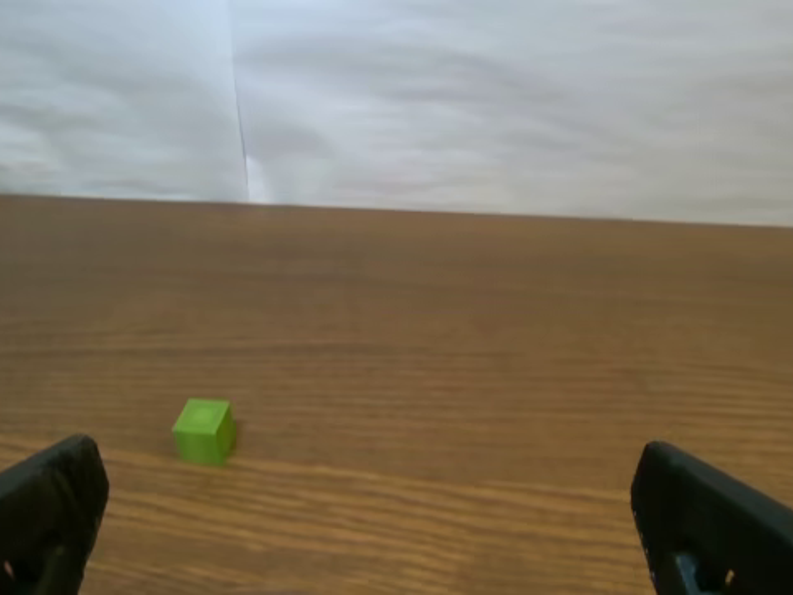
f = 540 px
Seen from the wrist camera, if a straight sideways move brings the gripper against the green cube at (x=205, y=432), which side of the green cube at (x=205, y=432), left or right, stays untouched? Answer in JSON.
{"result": "left"}
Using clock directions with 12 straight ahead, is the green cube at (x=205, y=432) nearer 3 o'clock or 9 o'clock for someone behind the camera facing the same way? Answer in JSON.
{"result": "9 o'clock"}
